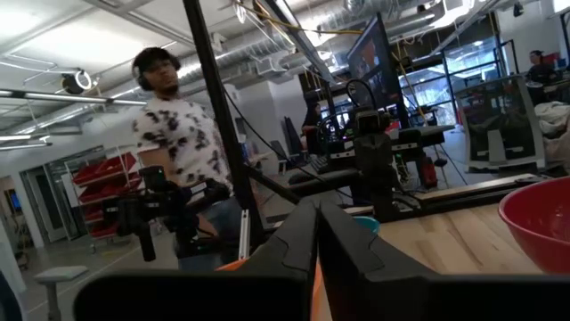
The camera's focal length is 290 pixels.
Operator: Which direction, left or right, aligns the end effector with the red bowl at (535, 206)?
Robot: right
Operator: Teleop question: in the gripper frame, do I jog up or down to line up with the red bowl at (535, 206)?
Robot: down
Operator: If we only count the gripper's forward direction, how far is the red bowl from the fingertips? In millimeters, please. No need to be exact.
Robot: 222 mm
